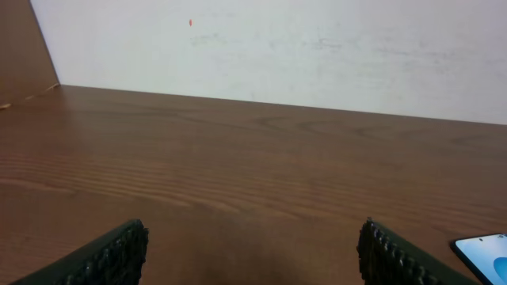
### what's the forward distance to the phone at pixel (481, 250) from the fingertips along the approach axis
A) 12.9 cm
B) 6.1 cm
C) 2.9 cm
A

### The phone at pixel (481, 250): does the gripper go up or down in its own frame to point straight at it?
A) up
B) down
B

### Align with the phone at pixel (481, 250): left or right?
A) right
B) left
A

